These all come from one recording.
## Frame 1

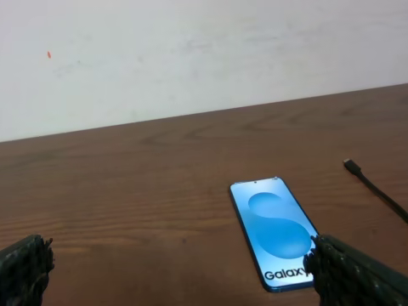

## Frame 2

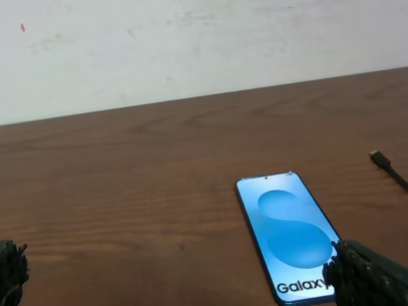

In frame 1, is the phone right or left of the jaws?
right
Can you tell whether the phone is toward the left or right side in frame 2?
right
